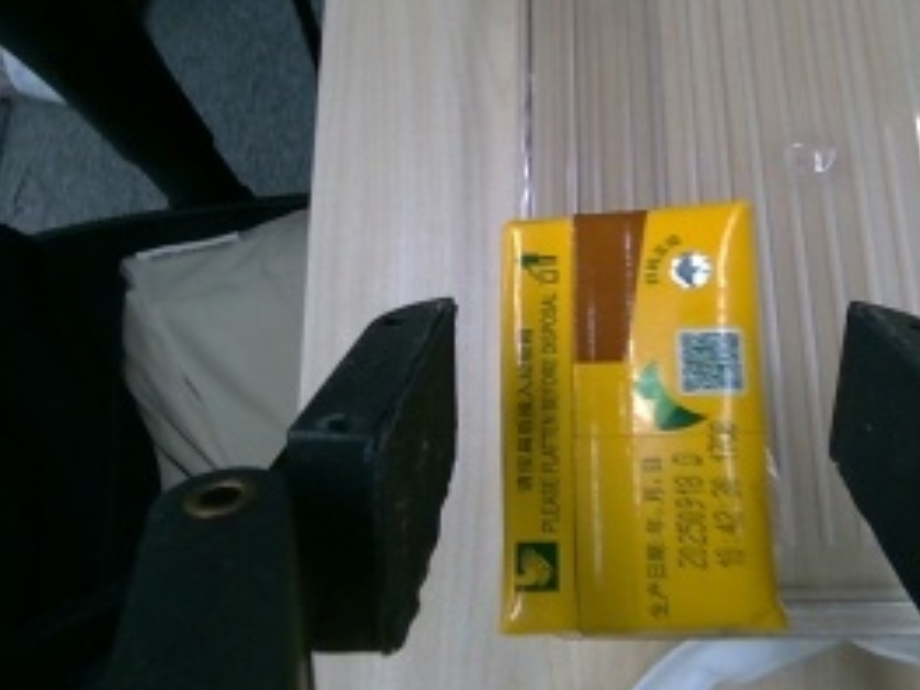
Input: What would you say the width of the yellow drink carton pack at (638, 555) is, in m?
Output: That'd be about 0.04 m.
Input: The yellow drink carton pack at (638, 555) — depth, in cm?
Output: Depth: 11 cm.
